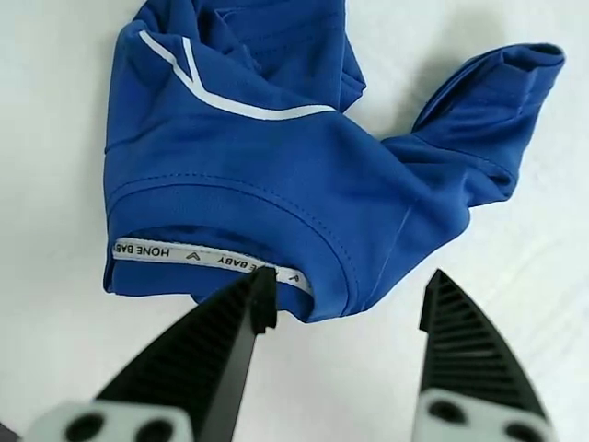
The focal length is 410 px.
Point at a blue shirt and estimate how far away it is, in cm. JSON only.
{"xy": [277, 176], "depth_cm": 17.3}
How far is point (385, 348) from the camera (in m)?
0.220
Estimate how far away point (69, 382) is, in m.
0.243
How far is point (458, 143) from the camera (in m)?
0.179
